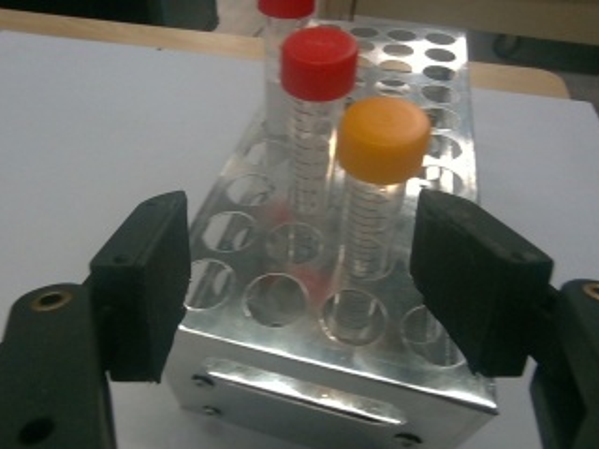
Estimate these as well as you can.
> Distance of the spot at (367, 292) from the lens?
Approx. 0.129 m.
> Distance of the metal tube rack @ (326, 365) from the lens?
Approx. 0.112 m.
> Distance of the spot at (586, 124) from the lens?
Approx. 0.338 m.
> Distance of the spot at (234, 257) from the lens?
Approx. 0.135 m.
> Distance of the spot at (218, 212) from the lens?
Approx. 0.149 m.
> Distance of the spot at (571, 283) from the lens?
Approx. 0.073 m.
